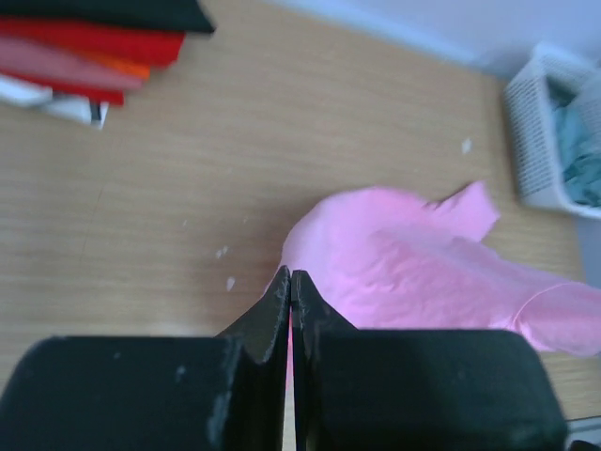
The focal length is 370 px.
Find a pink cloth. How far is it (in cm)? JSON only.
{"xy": [23, 56], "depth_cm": 37.8}
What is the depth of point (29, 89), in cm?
41.6
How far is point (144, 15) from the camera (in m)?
0.386
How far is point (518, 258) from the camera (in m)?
0.705
